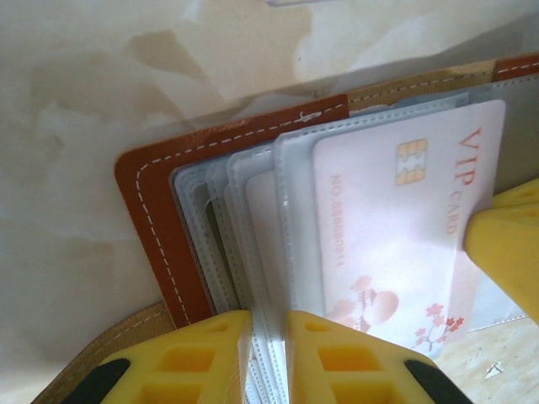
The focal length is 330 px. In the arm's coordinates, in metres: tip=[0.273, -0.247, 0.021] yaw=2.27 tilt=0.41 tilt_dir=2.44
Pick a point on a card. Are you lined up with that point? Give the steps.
Card: at (399, 185)
Where the gripper would land: (266, 325)
Error right in the picture ≈ 0.033 m
Error up in the picture ≈ 0.040 m
Picture right, in the arm's axes = (cos(yaw), sin(yaw)) = (cos(2.27), sin(2.27)) = (-0.644, 0.765)
Picture up, in the arm's axes = (-sin(yaw), cos(yaw)) = (-0.765, -0.644)
Move = error right · picture right + error up · picture up = 0.033 · (-0.644, 0.765) + 0.040 · (-0.765, -0.644) = (-0.052, -0.001) m
Target = tip + move = (0.273, -0.247) + (-0.052, -0.001) = (0.221, -0.248) m
Length of the move = √((-0.052)² + (-0.001)²) = 0.052 m
Lined up (within 0.02 m)? 0.052 ≥ 0.02, so no
